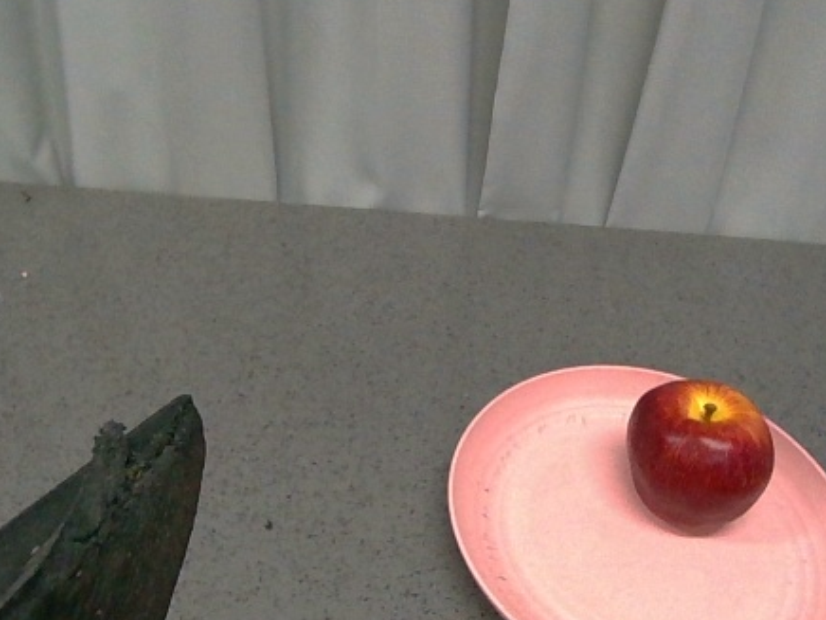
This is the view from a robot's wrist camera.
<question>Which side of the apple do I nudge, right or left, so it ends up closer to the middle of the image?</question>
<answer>Right</answer>
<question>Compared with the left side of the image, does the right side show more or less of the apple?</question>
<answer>More</answer>
